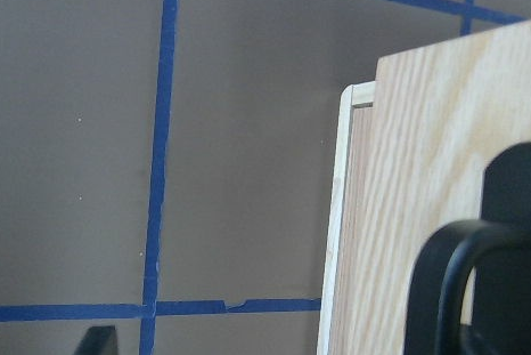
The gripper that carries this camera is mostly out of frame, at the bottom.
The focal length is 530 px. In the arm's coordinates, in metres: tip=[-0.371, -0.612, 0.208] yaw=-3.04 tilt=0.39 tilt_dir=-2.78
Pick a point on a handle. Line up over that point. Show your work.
Handle: pixel (435, 347)
Where the gripper would land: (145, 237)
Offset right in the picture ≈ 0.029 m
Offset up in the picture ≈ 0.005 m (as if seen from straight overhead; perspective puts the point's pixel below the landing spot)
Picture right, in the arm's axes = (cos(yaw), sin(yaw)) = (cos(-3.04), sin(-3.04)) = (-0.995, -0.101)
Picture up, in the arm's axes = (-sin(yaw), cos(yaw)) = (0.101, -0.995)
Move = offset right · picture right + offset up · picture up = 0.029 · (-0.995, -0.101) + 0.005 · (0.101, -0.995) = (-0.028, -0.008) m
New position = tip + move = (-0.371, -0.612) + (-0.028, -0.008) = (-0.399, -0.620) m
Length of the move = √((-0.028)² + (-0.008)²) = 0.029 m
Lined up to begin with (within 0.02 m)? 0.029 ≥ 0.02, so no
